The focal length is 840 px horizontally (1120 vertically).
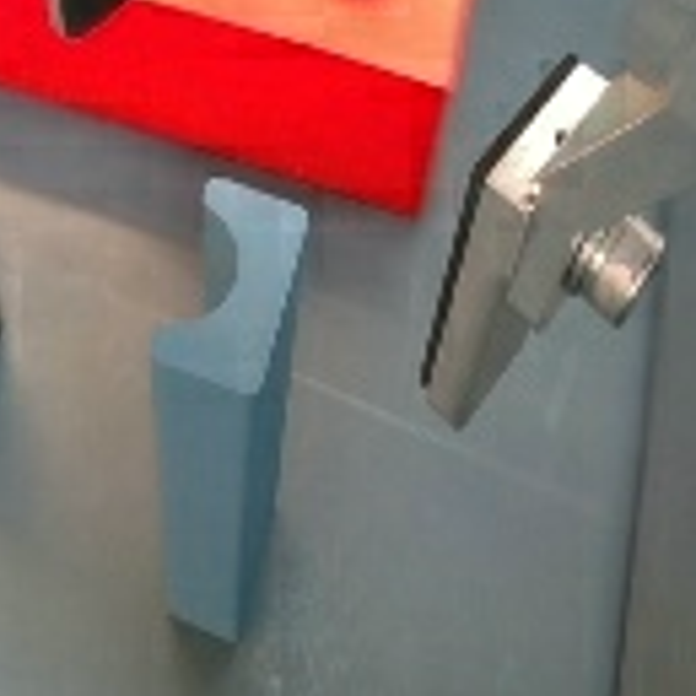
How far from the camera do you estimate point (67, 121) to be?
0.319m

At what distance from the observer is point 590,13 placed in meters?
0.387

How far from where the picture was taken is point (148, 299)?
11.35 inches

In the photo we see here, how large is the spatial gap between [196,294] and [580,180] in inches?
7.84

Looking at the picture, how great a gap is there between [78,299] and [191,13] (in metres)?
0.084

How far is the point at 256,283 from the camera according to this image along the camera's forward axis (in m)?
0.172

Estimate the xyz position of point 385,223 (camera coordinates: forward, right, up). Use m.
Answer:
(0.318, 0.013, 0.035)

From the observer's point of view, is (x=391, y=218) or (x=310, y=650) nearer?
(x=310, y=650)

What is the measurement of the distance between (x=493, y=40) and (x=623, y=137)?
11.01 inches

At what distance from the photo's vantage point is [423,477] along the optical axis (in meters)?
0.274

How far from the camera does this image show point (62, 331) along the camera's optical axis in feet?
0.911

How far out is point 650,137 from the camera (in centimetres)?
10.3

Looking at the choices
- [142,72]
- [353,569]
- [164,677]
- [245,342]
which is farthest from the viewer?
[142,72]

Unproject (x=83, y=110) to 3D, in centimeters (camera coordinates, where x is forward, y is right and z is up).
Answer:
(32.2, -10.5, 7.1)

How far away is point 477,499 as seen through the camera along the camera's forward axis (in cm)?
27.4

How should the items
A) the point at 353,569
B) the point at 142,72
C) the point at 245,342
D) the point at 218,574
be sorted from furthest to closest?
the point at 142,72 > the point at 353,569 > the point at 218,574 > the point at 245,342

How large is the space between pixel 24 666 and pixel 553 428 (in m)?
0.175

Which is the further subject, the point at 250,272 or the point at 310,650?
the point at 310,650

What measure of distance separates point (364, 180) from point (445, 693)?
140mm

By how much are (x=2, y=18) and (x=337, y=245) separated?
0.465 feet

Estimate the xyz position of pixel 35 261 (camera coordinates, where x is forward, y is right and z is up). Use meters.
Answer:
(0.288, -0.111, 0.023)

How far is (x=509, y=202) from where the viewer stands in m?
0.117

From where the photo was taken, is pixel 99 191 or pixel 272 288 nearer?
pixel 272 288
